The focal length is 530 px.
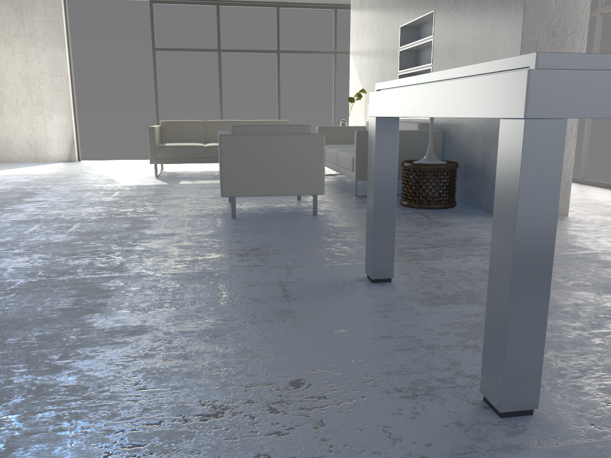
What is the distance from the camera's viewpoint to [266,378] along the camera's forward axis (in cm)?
149

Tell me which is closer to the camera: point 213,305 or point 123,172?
point 213,305

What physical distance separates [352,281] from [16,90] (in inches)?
302

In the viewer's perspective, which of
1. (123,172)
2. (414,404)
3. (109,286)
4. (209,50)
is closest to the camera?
(414,404)

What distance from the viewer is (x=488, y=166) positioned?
402cm

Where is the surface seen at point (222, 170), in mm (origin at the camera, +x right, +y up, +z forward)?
(-577, 410, 3693)

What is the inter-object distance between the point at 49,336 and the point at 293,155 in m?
2.30

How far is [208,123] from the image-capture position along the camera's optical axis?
689 cm

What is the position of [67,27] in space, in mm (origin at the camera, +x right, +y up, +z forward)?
(-3640, 3084, 8080)

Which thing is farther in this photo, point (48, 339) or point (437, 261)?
point (437, 261)

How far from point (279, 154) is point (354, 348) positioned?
89.5 inches

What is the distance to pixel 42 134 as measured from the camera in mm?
8225

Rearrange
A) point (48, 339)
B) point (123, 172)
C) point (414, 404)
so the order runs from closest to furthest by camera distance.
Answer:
point (414, 404), point (48, 339), point (123, 172)

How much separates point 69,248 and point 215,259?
88cm

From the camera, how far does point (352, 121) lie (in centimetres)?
793

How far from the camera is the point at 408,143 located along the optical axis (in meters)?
4.70

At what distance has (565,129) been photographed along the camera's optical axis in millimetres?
1154

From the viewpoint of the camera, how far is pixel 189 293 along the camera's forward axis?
2203 mm

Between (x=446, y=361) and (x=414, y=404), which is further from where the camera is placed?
(x=446, y=361)

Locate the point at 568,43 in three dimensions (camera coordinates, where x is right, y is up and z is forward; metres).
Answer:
(1.79, 1.26, 3.60)

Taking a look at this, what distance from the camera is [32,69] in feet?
26.3

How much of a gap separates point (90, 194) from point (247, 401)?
4084 millimetres

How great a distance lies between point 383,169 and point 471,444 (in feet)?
4.17
